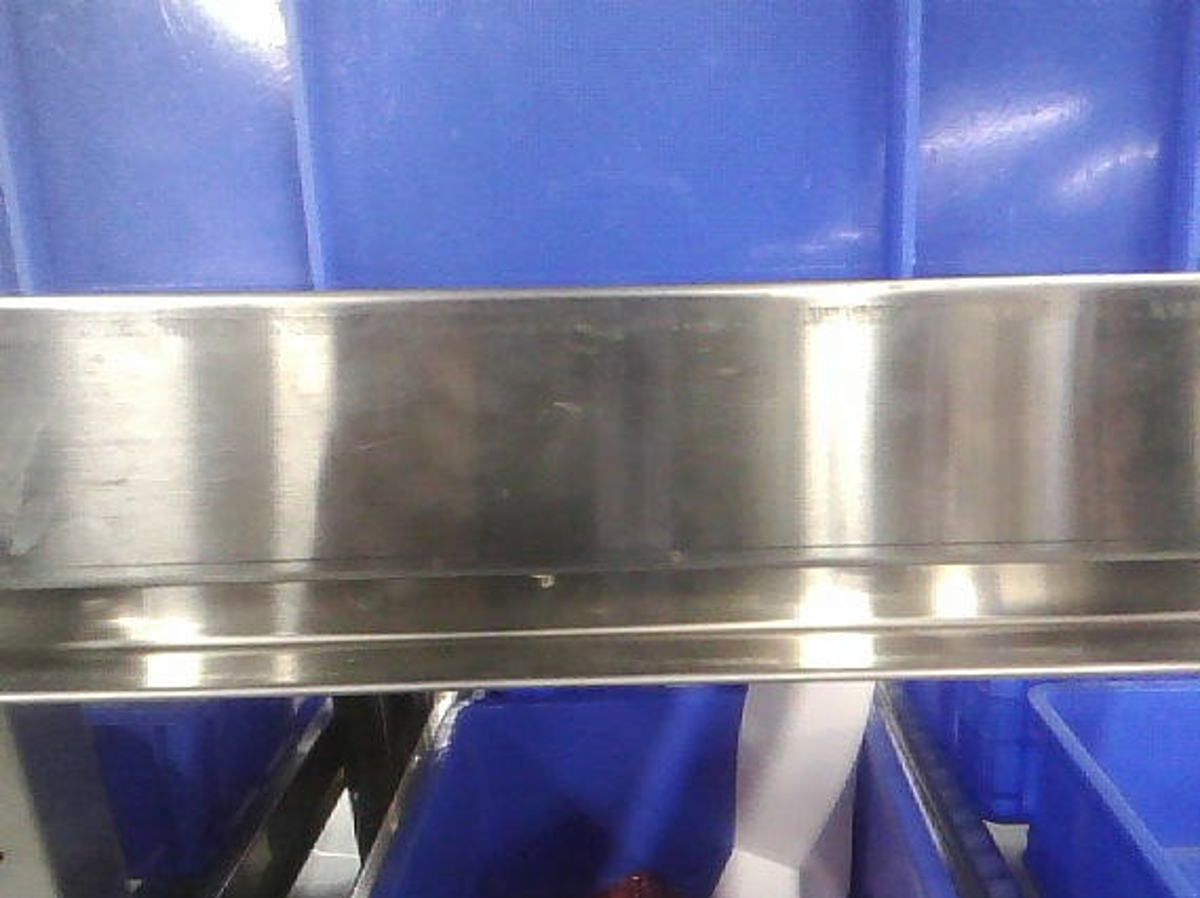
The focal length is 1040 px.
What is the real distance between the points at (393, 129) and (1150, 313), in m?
0.181
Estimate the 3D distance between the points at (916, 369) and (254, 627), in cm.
19.1
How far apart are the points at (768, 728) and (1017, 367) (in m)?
0.640
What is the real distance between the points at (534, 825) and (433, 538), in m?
0.695
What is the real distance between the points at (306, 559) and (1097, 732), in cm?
81.0
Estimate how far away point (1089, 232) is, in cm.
25.1
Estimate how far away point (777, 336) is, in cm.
24.0
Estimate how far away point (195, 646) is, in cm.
28.7
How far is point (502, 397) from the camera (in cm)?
24.2
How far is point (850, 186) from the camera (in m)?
0.247
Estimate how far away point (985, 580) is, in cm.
29.0
